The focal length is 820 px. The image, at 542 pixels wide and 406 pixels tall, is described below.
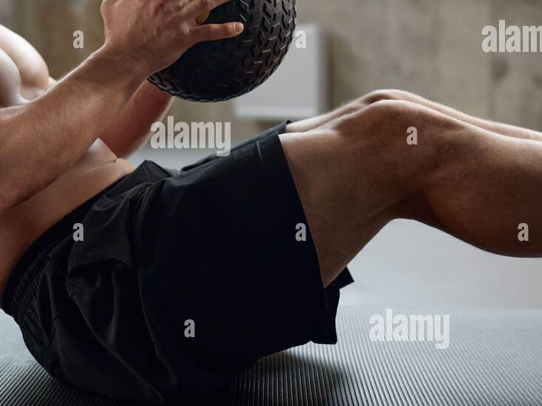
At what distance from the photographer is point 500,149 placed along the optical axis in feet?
3.99

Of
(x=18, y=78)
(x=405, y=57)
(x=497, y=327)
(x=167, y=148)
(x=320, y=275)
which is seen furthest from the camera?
(x=167, y=148)

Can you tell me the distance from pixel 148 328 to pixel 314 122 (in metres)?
0.59

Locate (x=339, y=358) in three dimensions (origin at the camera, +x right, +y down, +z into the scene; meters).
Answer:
(0.14, 0.31, 1.70)

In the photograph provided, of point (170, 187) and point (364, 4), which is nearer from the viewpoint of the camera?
point (170, 187)

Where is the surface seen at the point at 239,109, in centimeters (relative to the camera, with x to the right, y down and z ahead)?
(-25, -73, 637)

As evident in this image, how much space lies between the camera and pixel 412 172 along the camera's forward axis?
1.20m

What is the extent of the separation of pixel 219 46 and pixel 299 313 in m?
0.44

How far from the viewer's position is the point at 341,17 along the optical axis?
233 inches

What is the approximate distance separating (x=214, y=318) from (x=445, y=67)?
4.58 m

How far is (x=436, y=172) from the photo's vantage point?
1.21 meters

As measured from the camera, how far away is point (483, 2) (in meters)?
5.25

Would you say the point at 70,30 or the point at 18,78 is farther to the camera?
the point at 70,30

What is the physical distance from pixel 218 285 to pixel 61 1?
20.4 ft

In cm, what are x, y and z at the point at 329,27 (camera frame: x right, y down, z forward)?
(42, -128, 598)

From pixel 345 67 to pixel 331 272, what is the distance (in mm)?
4844

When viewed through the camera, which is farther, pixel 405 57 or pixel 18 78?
pixel 405 57

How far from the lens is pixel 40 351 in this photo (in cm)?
143

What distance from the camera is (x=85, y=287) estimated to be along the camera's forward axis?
126cm

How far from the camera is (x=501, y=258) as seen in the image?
118 inches

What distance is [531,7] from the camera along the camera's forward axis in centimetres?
507

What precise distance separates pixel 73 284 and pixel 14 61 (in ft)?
1.75

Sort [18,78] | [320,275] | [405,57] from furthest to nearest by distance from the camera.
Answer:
1. [405,57]
2. [18,78]
3. [320,275]
